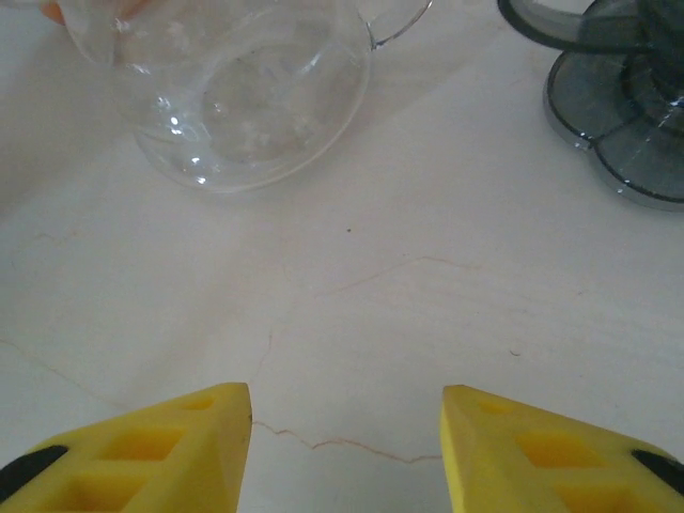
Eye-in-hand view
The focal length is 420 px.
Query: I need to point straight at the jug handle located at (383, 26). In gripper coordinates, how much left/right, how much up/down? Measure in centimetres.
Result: It's 1.7 centimetres to the right and 8.1 centimetres up.
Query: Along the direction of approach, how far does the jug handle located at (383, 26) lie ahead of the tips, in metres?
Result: I'd say 0.155 metres.
